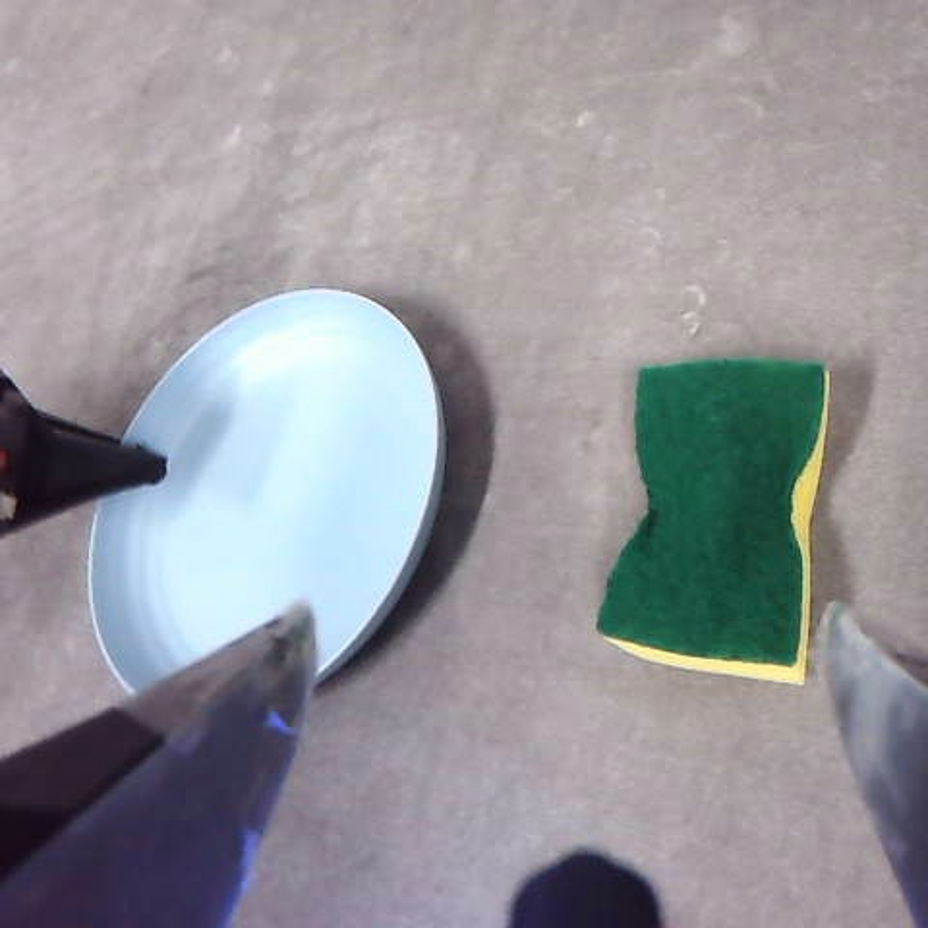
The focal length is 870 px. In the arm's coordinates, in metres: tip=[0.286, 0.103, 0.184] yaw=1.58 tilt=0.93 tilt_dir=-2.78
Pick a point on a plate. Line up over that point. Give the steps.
Plate: pixel (296, 430)
Going straight down, the gripper lands at: (794, 778)
Error right in the image ~ -0.216 m
Error up in the image ~ 0.165 m
Image right, in the arm's axes = (cos(yaw), sin(yaw)) = (cos(1.58), sin(1.58)) = (-0.009, 1.000)
Image up, in the arm's axes = (-sin(yaw), cos(yaw)) = (-1.000, -0.009)
Move = error right * image right + error up * image up = -0.216 * (-0.009, 1.000) + 0.165 * (-1.000, -0.009) = (-0.163, -0.217) m
Goal = tip + move = (0.286, 0.103) + (-0.163, -0.217) = (0.123, -0.114) m
Distance to move = sqrt((-0.163)**2 + (-0.217)**2) = 0.271 m
Lined up before the move (within 0.02 m)? 0.271 >= 0.02, so no
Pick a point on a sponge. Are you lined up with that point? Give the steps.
Sponge: pixel (708, 584)
Going straight down, the gripper lands at: (794, 778)
Error right in the image ~ -0.014 m
Error up in the image ~ 0.053 m
Image right, in the arm's axes = (cos(yaw), sin(yaw)) = (cos(1.58), sin(1.58)) = (-0.009, 1.000)
Image up, in the arm's axes = (-sin(yaw), cos(yaw)) = (-1.000, -0.009)
Move = error right * image right + error up * image up = -0.014 * (-0.009, 1.000) + 0.053 * (-1.000, -0.009) = (-0.053, -0.014) m
Goal = tip + move = (0.286, 0.103) + (-0.053, -0.014) = (0.233, 0.089) m
Distance to move = sqrt((-0.053)**2 + (-0.014)**2) = 0.055 m
Lined up (within 0.02 m)? 0.055 >= 0.02, so no
